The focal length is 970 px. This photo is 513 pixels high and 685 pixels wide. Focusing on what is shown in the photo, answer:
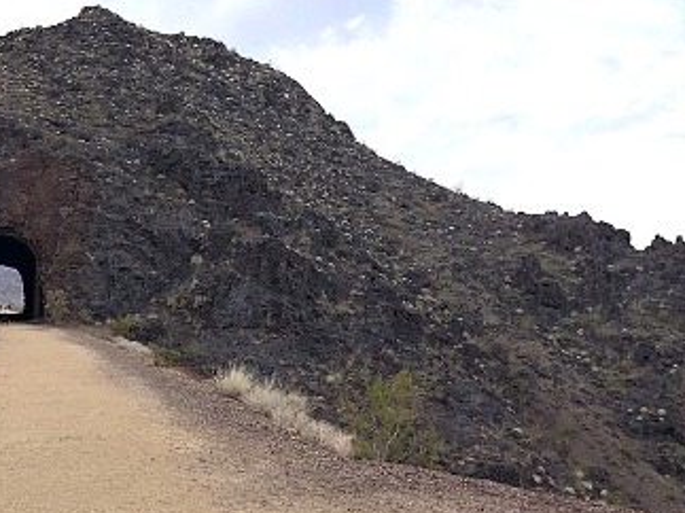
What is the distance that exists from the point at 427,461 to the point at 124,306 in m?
19.1

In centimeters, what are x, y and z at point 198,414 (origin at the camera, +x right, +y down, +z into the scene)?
(-217, 236, 1451)

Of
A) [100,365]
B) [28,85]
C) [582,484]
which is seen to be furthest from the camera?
[28,85]

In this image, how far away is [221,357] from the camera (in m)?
30.7

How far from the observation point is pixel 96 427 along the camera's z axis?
1278 centimetres

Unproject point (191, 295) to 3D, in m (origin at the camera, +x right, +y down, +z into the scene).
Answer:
(-5.26, 1.36, 33.58)

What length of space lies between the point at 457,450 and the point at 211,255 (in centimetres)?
1195

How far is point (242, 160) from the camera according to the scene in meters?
41.4

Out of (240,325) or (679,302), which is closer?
(240,325)

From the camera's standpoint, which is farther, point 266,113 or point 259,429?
point 266,113

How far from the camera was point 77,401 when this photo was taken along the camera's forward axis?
1483 cm

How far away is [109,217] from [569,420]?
18356 millimetres

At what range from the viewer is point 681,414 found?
36505 mm

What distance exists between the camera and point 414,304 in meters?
37.7

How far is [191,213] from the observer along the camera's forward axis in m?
37.6

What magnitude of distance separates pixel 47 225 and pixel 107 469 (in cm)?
2672

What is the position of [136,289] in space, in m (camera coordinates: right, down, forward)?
(-7.28, 1.16, 34.00)

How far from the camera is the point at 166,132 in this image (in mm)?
42119

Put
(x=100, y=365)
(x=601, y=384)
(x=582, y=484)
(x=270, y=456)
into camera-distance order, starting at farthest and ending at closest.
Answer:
(x=601, y=384) → (x=582, y=484) → (x=100, y=365) → (x=270, y=456)

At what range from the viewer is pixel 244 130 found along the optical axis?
152ft

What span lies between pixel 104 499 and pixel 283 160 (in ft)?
120

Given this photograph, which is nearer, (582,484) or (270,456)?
(270,456)

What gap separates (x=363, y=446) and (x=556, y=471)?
61.1 ft
